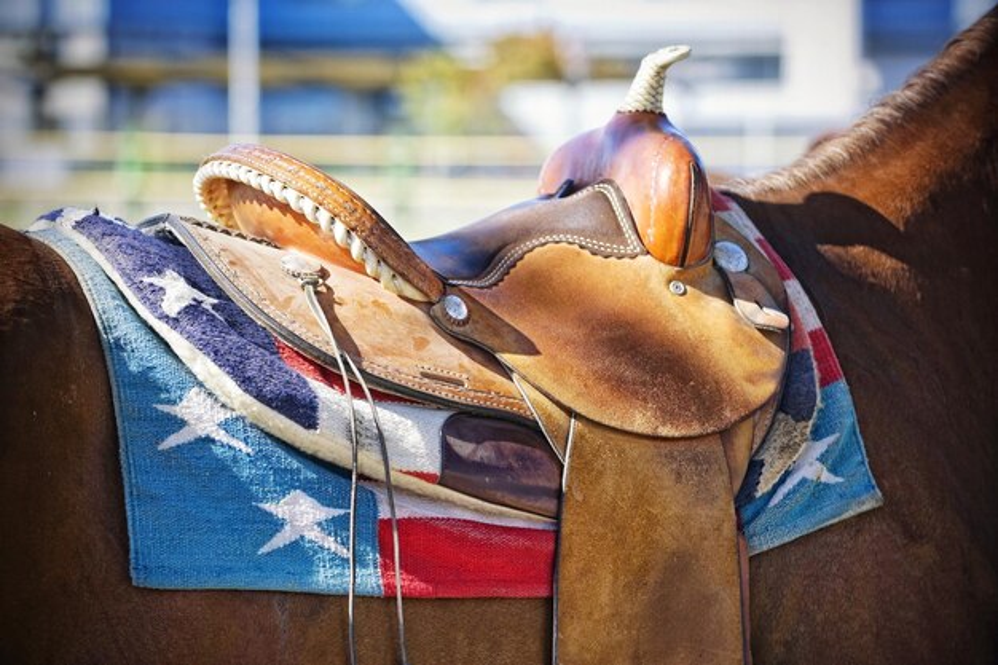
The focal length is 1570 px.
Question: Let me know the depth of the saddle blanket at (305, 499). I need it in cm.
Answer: approx. 146.3cm

